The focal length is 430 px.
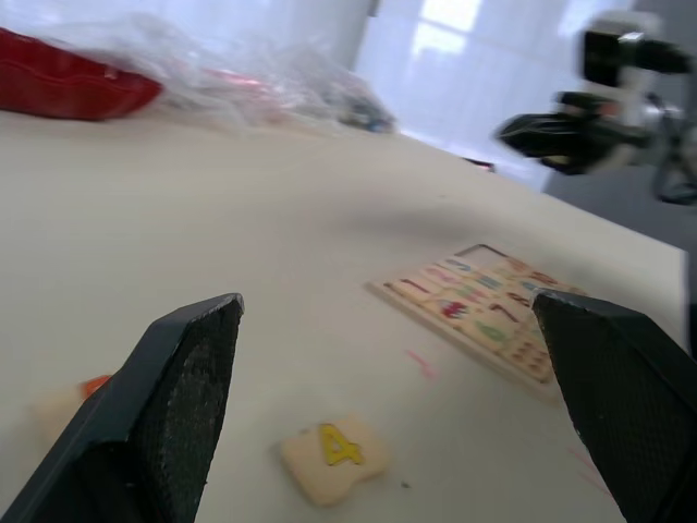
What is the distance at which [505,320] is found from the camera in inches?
11.09

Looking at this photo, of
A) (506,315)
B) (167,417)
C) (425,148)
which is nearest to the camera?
(167,417)

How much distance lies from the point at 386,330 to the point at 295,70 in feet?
2.154

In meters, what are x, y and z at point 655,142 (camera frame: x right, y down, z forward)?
(0.245, -0.095, 0.341)

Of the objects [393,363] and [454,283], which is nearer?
[393,363]

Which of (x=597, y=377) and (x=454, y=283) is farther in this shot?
(x=454, y=283)

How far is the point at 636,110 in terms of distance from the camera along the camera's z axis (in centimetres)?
32.2

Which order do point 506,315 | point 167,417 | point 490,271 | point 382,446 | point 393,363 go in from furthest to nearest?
point 490,271 → point 506,315 → point 393,363 → point 382,446 → point 167,417

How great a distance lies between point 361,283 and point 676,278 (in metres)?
0.484

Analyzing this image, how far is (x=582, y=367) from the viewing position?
8.3 centimetres

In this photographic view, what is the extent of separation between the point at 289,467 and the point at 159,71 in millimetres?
487

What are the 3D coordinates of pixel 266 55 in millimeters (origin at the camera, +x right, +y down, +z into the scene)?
(-138, -338, 700)

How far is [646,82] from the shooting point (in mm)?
317

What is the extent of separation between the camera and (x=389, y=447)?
16.2 cm

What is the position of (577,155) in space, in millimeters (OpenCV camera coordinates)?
(179, -83, 335)

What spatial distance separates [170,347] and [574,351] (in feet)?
0.249

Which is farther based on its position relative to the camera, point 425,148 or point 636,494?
point 425,148

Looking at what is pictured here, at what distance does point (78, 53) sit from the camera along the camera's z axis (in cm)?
39.4

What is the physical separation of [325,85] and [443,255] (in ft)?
1.856

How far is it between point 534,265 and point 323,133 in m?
0.430

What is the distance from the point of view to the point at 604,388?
0.075m

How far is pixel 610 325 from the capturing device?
0.243 feet

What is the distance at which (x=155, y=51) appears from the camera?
0.505 m
